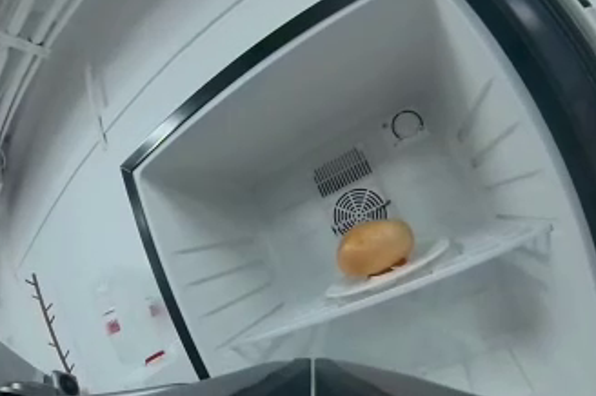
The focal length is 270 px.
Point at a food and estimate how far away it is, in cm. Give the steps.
Pixel: (373, 249)
Endpoints: (338, 255), (413, 240)
Apparent size = √((413 - 338)² + (255 - 240)²) = 76 px
Physical size ≈ 8.7 cm
Distance from the camera = focal length · physical size / apparent size = 270 · 8.7 / 76 = 30.9 cm
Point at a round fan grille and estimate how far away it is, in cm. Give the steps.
Pixel: (357, 207)
Endpoints: (334, 215), (382, 199)
Apparent size = √((382 - 334)² + (215 - 199)²) = 51 px
Physical size ≈ 7.8 cm
Distance from the camera = focal length · physical size / apparent size = 270 · 7.8 / 51 = 41.3 cm
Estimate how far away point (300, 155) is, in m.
0.44
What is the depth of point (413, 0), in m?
0.20
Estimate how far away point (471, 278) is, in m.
0.37
